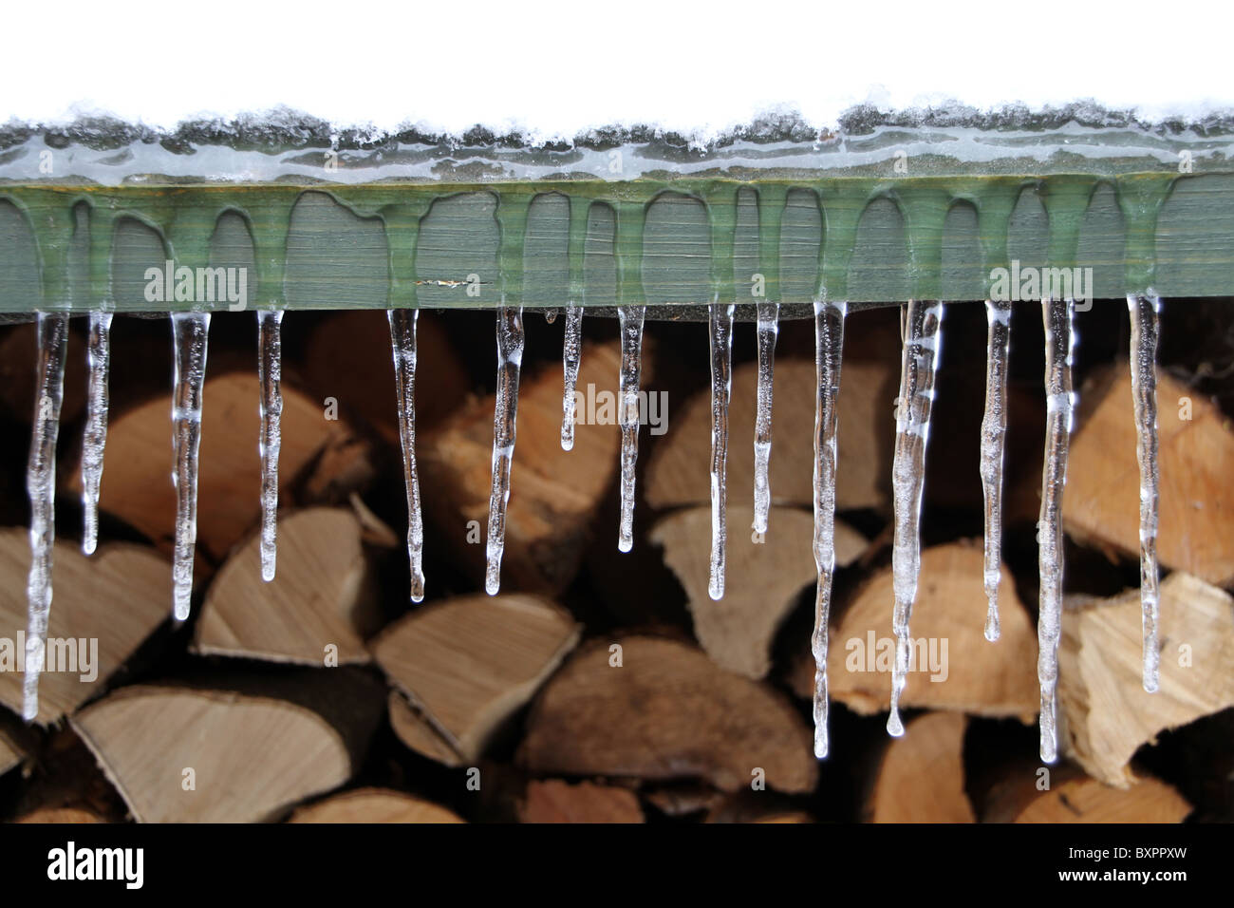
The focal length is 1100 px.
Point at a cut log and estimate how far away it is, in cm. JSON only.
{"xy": [664, 720], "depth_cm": 60.5}
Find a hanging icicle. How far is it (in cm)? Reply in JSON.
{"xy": [1056, 508], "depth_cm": 51.8}
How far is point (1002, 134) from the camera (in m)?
0.442
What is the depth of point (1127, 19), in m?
0.469
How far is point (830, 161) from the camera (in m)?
0.444
